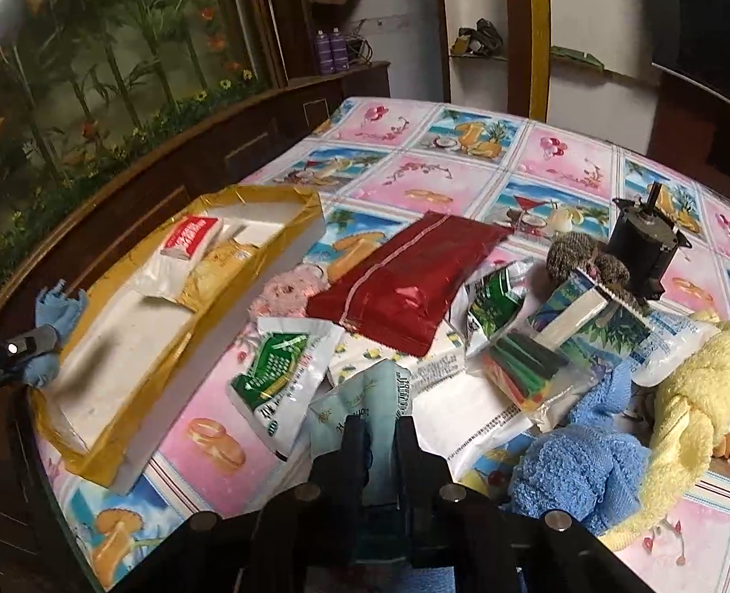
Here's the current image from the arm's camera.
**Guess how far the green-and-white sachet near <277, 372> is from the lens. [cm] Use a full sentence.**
Seen from the camera, the green-and-white sachet near <277, 372> lies at a depth of 19.1 cm.

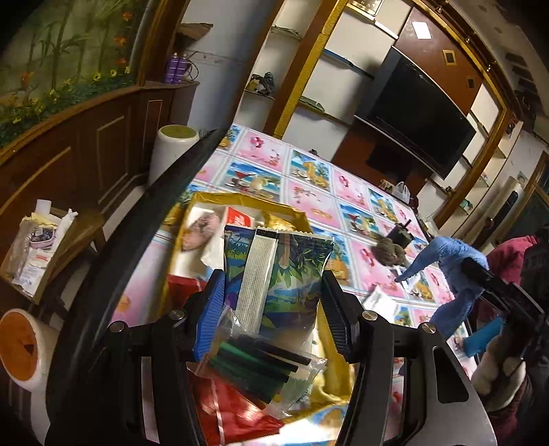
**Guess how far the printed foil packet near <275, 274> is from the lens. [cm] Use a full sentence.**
Seen from the camera, the printed foil packet near <275, 274> lies at a depth of 11.4 cm.

